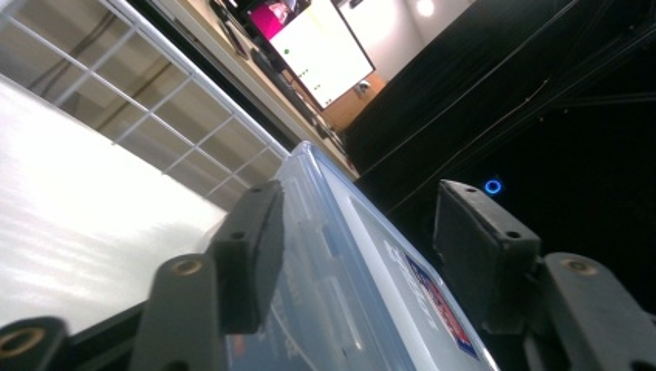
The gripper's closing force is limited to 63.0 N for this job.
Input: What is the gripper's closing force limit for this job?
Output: The closing force limit is 63.0 N.
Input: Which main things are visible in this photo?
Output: Gripper fingers, translucent plastic container, white wire grid, lit screen, blue ring light
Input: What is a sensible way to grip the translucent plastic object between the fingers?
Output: Gently, without crushing it
Input: How much distance separates the camera from the spot at pixel [242, 73]? I need it in cm. Digits only.
Output: 121.7
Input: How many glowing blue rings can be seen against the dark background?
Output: One
Input: I'm checking: the spot at pixel [611, 108] further than 60 centimeters from the camera?
Output: Yes
Input: camera to the container at [348, 285] distance pls
I need it in cm. Digits only.
Output: 8.5
